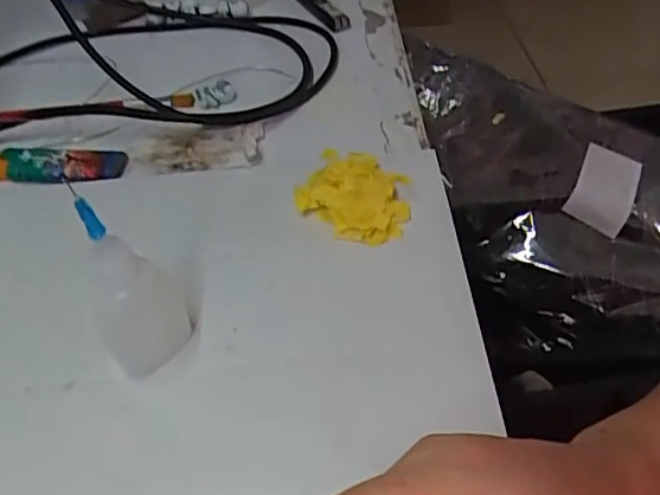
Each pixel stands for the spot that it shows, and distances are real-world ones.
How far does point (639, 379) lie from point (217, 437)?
1.165 feet

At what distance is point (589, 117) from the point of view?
640mm

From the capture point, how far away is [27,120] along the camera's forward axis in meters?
0.419

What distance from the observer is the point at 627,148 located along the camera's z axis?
0.616 m

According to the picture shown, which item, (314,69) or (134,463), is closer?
(134,463)

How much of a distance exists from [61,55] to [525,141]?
394mm

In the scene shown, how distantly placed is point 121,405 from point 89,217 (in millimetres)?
91

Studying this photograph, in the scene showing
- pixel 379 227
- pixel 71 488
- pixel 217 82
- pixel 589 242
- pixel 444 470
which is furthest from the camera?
pixel 589 242

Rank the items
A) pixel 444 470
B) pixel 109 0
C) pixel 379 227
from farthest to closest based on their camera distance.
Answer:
pixel 109 0 → pixel 379 227 → pixel 444 470

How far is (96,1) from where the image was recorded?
0.486 m

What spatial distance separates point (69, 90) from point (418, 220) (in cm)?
27.4

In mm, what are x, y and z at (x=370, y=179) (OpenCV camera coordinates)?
(20, -34, 328)

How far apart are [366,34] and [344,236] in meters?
0.193

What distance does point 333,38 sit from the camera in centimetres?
46.5

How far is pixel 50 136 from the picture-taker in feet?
1.370

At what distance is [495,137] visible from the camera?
0.613 m

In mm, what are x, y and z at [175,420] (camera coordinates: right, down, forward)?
(-67, 75, 291)

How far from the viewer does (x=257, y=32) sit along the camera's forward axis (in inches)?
18.44

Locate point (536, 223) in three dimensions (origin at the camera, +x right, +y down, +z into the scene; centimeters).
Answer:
(18.2, -2.1, 57.9)

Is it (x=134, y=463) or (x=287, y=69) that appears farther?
(x=287, y=69)

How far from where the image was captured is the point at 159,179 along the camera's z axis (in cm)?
37.6

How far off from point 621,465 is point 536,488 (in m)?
0.041

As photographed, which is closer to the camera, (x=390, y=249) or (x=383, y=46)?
(x=390, y=249)
